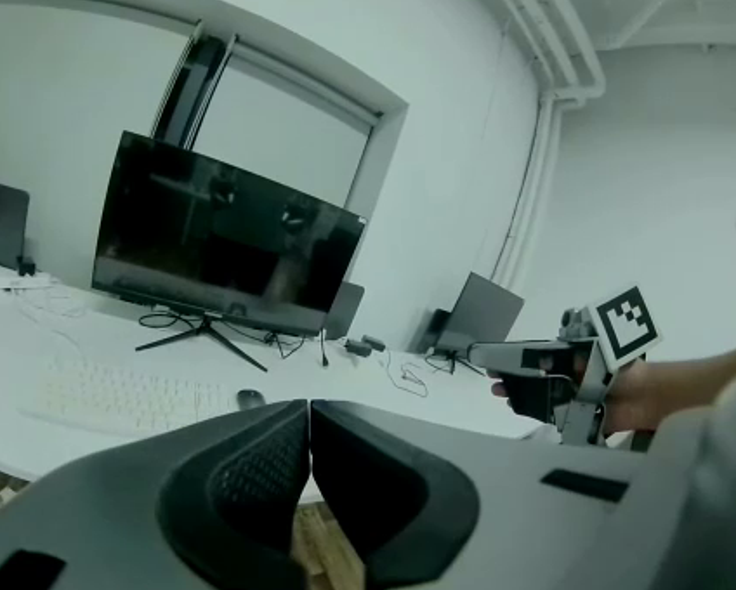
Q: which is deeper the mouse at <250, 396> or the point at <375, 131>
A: the point at <375, 131>
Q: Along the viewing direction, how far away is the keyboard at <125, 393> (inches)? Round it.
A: That's 12 inches.
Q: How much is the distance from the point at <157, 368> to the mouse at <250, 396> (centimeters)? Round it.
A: Straight line: 21 centimeters.
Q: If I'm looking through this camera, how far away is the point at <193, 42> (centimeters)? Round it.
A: That's 55 centimeters.
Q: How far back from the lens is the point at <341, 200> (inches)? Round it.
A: Around 44 inches.
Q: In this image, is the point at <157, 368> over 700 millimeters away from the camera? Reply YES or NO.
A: NO
